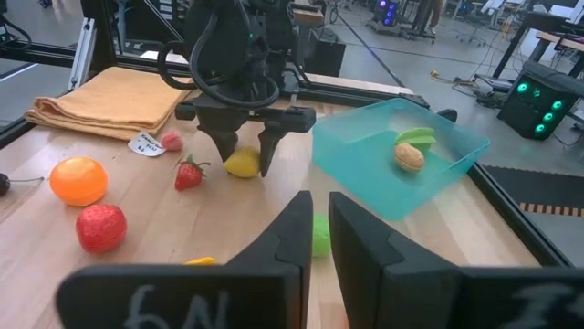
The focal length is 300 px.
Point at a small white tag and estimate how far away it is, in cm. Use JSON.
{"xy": [146, 144], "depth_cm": 44.3}
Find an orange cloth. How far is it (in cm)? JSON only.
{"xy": [109, 100], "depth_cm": 51.0}
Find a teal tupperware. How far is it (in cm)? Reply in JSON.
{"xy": [366, 186], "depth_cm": 41.0}
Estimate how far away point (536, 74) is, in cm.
267.1
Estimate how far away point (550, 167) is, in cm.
226.5
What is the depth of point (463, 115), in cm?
291.4
